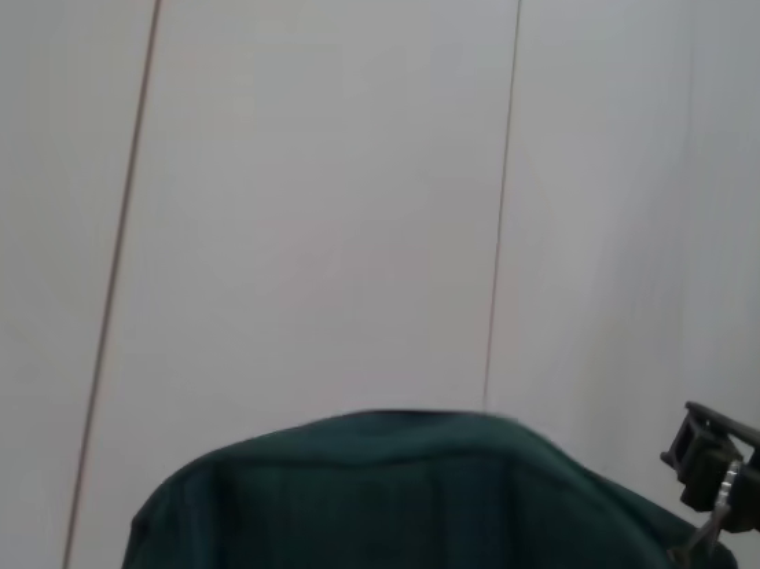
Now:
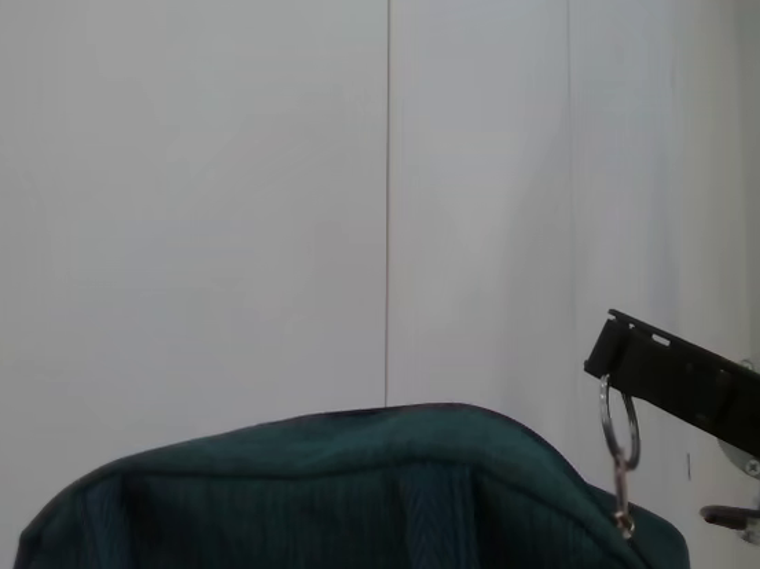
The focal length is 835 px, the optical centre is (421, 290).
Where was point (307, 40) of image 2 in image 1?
[436, 79]
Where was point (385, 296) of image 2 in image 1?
[489, 324]
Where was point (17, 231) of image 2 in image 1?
[170, 239]
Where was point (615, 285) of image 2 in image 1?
[722, 333]
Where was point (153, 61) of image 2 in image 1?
[297, 93]
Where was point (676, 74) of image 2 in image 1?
out of view
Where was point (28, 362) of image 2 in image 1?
[168, 356]
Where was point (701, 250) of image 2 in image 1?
out of view
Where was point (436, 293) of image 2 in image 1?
[539, 325]
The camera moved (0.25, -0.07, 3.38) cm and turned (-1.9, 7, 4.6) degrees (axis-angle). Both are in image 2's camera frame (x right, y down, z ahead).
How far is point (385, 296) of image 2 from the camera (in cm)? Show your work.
Same point in image 1: (489, 324)
Lens distortion: small
Without the rotation = (489, 324) rotated by (1.9, -7, -4.6) degrees = (388, 295)
Shift in x = 388 - 385 = 3 px, too small to triangulate
Depth by eye ≈ 76.2 cm
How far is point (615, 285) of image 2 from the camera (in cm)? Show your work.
Same point in image 1: (722, 333)
Lens distortion: small
Without the rotation = (722, 333) rotated by (1.9, -7, -4.6) degrees = (612, 285)
Shift in x = 612 - 615 = -3 px, too small to triangulate
Depth by eye ≈ 115.6 cm
